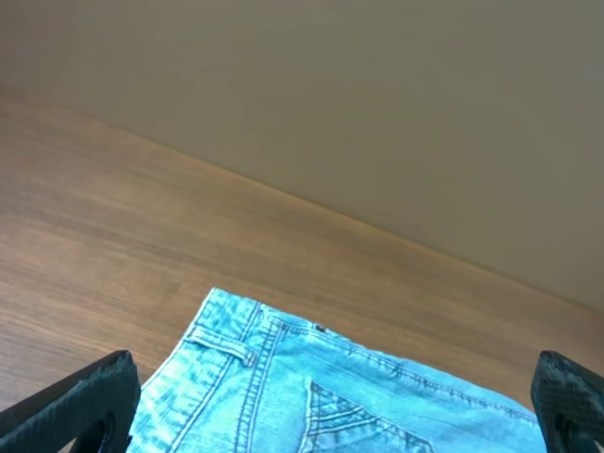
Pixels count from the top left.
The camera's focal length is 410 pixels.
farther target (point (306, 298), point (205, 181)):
point (205, 181)
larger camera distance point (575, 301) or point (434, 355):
point (575, 301)
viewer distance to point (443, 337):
44.6 centimeters
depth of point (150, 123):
60.1 centimeters
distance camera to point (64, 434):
7.5 centimeters
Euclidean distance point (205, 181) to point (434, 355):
36.5 centimeters
